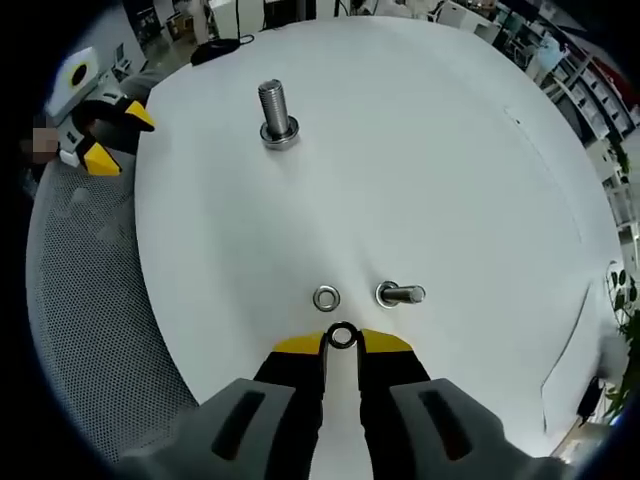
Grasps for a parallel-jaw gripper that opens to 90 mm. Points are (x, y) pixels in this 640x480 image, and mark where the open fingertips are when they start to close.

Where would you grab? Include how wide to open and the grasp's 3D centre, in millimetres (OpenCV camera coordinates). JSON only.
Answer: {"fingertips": [[400, 320], [401, 270]], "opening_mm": 32, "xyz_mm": [42, 35, 124]}

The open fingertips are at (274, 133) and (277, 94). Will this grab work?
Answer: Yes

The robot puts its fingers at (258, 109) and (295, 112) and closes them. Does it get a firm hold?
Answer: Yes

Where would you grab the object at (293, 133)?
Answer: [[257, 115], [295, 111]]

